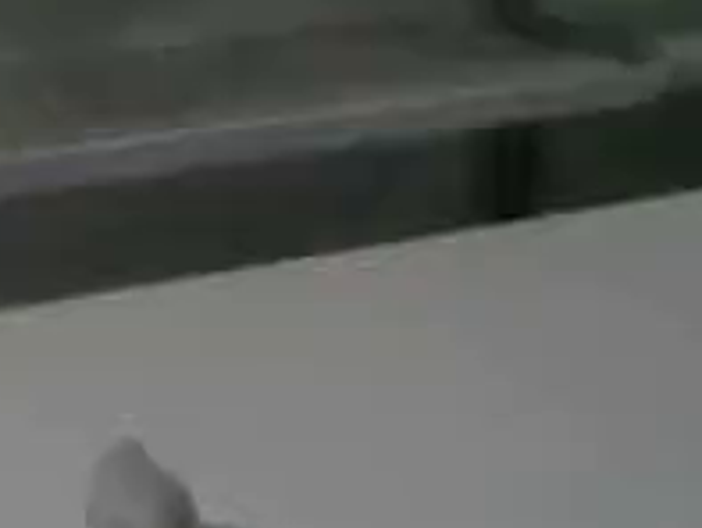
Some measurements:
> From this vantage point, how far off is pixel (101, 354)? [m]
0.517
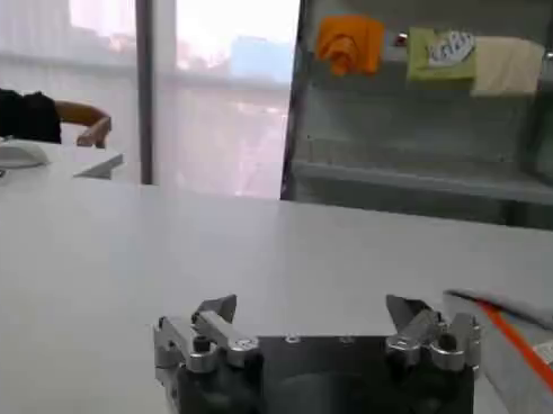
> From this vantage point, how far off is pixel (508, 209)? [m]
1.476
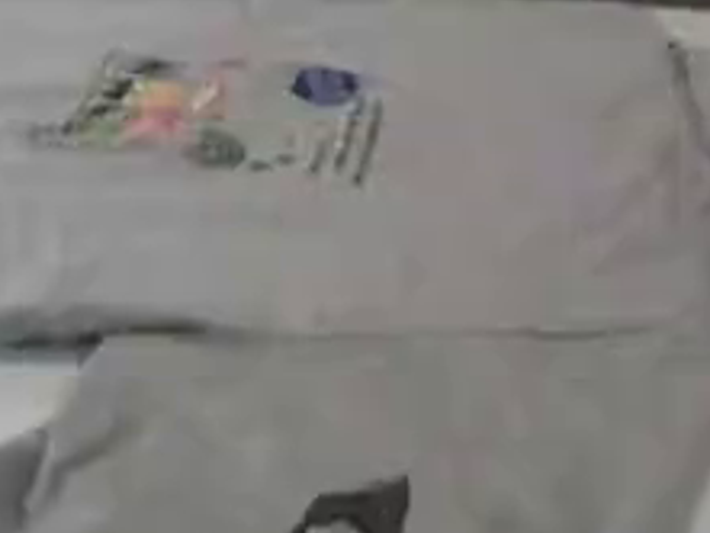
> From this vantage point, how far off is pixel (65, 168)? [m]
0.473
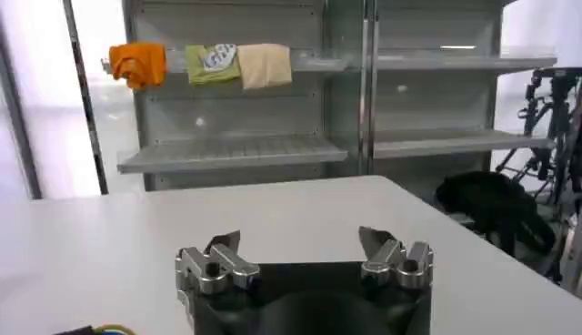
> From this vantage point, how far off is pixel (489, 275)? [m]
0.343
